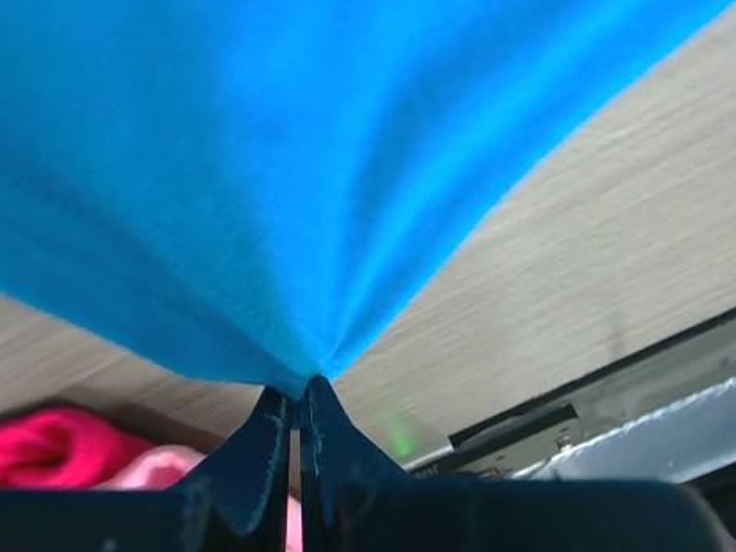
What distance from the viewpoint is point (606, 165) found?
7.06 inches

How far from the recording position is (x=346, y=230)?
0.480 feet

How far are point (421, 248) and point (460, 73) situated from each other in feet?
0.151

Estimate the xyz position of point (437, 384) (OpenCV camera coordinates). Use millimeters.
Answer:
(29, 47, 269)

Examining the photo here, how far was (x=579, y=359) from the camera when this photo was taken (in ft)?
0.998

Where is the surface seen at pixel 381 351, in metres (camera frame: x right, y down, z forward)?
(0.005, 0.027, 0.225)

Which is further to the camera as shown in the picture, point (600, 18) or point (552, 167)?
point (552, 167)

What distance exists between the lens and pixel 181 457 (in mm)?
184

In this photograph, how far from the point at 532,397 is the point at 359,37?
0.254 metres

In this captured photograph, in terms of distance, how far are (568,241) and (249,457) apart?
0.487ft

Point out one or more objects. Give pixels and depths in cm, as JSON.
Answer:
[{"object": "cloth", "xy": [281, 127], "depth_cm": 12.4}]

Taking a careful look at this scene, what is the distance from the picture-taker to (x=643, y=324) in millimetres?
295

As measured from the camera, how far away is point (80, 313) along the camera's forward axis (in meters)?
0.145

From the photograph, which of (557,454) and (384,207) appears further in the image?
(557,454)

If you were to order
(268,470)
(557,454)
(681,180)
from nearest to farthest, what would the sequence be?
(268,470) → (681,180) → (557,454)

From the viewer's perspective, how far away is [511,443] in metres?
0.381

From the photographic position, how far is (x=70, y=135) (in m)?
0.111

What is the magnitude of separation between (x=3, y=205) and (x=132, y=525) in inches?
4.25
